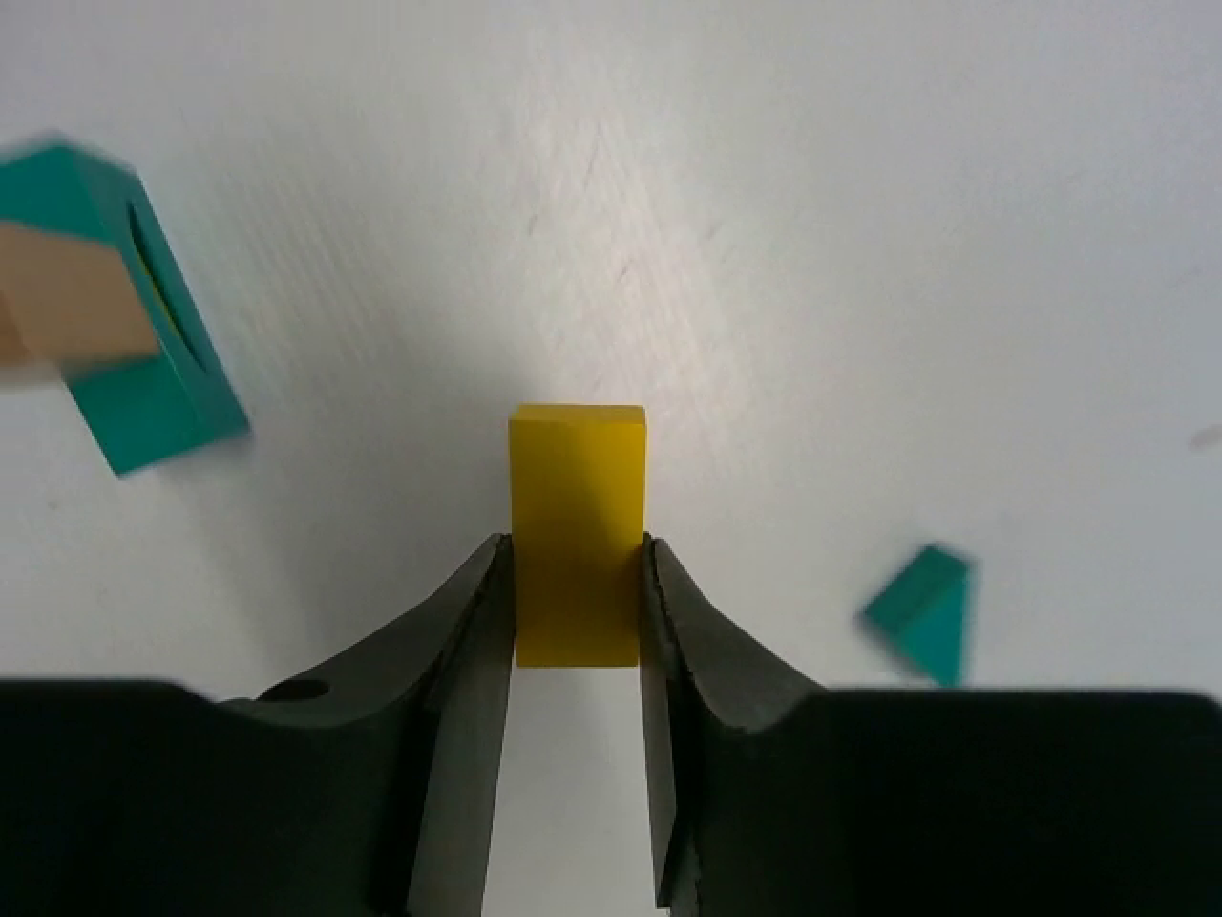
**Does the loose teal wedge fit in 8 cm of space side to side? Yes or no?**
yes

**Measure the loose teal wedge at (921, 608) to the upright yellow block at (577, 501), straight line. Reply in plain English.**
The direct distance between the loose teal wedge and the upright yellow block works out to 14.2 cm.

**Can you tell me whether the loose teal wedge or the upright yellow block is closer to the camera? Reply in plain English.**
Depth-wise, of the loose teal wedge and the upright yellow block, the nearer is the upright yellow block.

